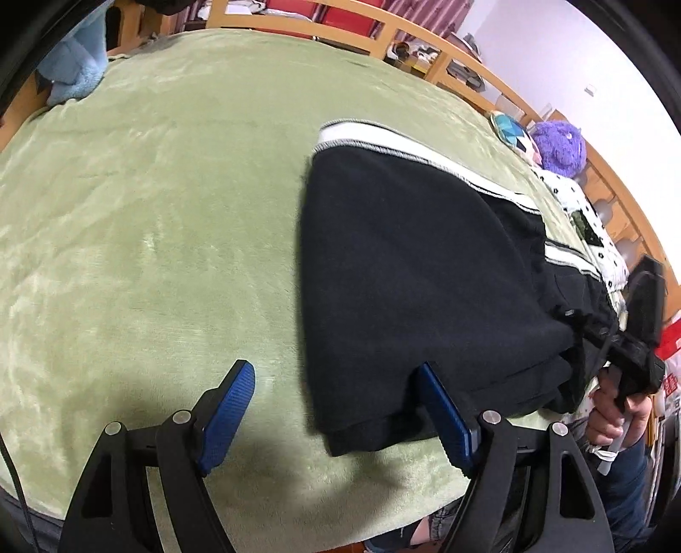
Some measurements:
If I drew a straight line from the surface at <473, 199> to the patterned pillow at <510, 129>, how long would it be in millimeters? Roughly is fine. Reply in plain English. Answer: Straight-line distance, the surface at <473, 199> to the patterned pillow at <510, 129>: 1101 mm.
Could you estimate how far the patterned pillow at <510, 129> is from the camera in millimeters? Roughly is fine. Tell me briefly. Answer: The depth of the patterned pillow at <510, 129> is 790 mm.
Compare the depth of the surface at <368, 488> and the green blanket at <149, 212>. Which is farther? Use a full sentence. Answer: Measured from the camera, the farther of the surface at <368, 488> and the green blanket at <149, 212> is the green blanket at <149, 212>.
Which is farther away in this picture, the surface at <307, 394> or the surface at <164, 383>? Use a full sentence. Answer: When the surface at <307, 394> and the surface at <164, 383> are compared by camera distance, the farther is the surface at <307, 394>.
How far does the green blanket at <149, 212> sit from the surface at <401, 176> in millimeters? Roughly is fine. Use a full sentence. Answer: The surface at <401, 176> and the green blanket at <149, 212> are 196 mm apart.
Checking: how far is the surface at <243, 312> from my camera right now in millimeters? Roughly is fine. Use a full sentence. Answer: The distance from the camera to the surface at <243, 312> is 140 mm.
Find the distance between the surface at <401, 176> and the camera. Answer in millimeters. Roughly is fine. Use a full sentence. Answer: From the viewpoint of this photo, the surface at <401, 176> is 191 mm away.
